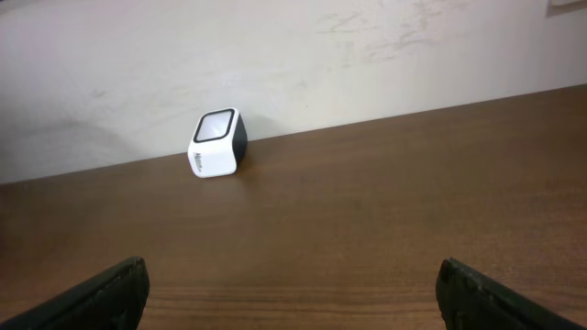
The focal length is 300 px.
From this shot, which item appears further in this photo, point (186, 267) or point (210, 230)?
point (210, 230)

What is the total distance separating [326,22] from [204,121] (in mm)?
298

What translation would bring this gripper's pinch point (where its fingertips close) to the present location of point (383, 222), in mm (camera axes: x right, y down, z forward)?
(110, 34, 256)

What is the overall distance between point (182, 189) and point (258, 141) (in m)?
0.19

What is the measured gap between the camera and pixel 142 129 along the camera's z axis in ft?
2.29

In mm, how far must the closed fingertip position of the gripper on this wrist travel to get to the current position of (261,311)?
221

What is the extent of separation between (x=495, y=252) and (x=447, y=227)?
5.0 cm

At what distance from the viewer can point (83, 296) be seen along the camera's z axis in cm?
6.7

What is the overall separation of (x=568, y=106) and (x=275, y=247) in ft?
1.69

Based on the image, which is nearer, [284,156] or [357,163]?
[357,163]

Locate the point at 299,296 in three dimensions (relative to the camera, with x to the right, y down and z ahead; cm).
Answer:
(0.8, 13.0, 29.0)

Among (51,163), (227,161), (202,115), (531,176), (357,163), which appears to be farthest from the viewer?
(51,163)

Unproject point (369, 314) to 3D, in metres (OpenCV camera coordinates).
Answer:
(0.068, 0.132, 0.258)

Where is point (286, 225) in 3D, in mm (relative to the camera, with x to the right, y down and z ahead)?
(-6, 80, 388)

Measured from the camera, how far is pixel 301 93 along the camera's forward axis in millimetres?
607

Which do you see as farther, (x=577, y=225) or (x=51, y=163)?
(x=51, y=163)

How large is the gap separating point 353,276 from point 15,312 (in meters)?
0.42

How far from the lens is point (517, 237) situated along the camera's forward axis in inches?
11.31

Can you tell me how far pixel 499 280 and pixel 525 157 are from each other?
0.713 ft

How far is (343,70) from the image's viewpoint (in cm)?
57.2

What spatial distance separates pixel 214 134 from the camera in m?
0.55

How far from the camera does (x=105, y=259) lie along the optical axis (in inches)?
16.34

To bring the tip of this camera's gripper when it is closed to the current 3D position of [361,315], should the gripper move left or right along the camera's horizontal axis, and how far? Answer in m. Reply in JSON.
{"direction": "right", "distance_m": 0.062}

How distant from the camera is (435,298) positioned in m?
0.26

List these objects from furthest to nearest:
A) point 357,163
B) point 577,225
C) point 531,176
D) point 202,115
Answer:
point 202,115 → point 357,163 → point 531,176 → point 577,225

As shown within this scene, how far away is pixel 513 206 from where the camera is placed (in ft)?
1.06

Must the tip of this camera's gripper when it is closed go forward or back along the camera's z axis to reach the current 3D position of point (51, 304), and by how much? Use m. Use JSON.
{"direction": "back", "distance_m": 0.032}
